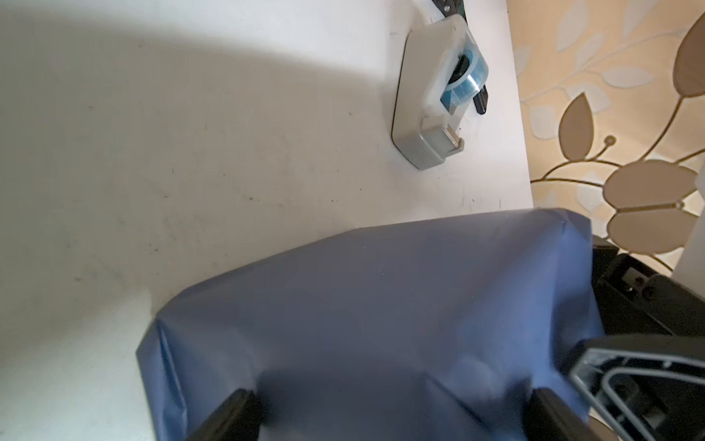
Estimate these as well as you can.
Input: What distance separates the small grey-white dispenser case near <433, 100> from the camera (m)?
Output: 0.257 m
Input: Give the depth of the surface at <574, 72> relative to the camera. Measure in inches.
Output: 21.1 in
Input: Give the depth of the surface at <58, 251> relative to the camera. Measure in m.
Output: 0.125 m
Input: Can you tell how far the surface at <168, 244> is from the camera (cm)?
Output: 14.7 cm
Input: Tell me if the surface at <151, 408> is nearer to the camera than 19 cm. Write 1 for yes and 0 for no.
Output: 1
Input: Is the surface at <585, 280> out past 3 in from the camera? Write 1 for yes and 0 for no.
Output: 1
